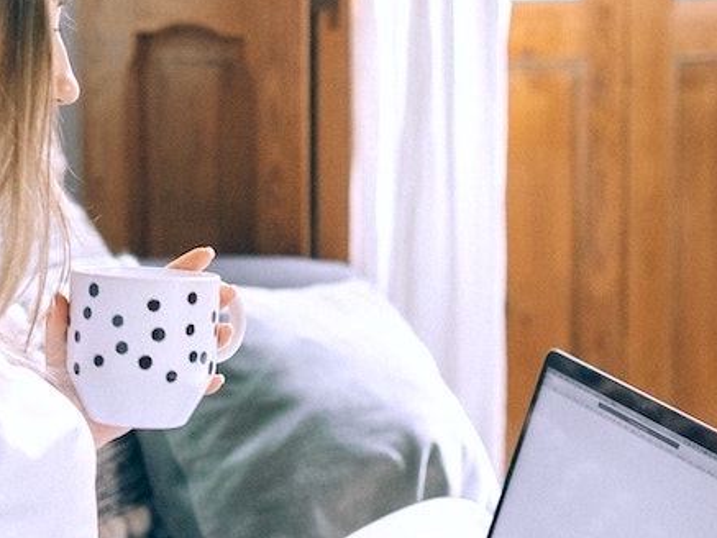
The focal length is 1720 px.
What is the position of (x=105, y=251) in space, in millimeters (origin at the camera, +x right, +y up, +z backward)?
(-332, 23, -2251)

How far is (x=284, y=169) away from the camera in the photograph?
264 centimetres

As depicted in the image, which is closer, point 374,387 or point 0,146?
point 0,146

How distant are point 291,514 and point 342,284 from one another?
50 centimetres

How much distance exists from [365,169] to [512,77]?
1.18ft

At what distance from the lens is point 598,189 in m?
2.95

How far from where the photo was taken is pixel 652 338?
2987 millimetres

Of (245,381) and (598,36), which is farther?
(598,36)

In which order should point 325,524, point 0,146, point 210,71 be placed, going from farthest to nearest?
point 210,71 → point 325,524 → point 0,146

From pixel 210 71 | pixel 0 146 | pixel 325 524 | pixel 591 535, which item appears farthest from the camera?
pixel 210 71

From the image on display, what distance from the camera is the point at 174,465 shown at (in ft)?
6.64

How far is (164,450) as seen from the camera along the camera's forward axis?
2028mm

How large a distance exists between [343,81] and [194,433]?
0.82 m

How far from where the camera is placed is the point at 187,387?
1.14 meters

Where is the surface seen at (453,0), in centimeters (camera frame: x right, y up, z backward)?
(15, 43, -274)

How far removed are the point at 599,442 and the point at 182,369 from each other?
0.37 metres

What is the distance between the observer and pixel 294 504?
6.53ft

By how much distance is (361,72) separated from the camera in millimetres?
2722

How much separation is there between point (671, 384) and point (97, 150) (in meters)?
1.10

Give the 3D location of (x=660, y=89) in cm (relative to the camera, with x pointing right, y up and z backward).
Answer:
(51, 30, -294)

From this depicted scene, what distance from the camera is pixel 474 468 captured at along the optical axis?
2.09 m

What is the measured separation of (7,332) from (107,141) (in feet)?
4.56
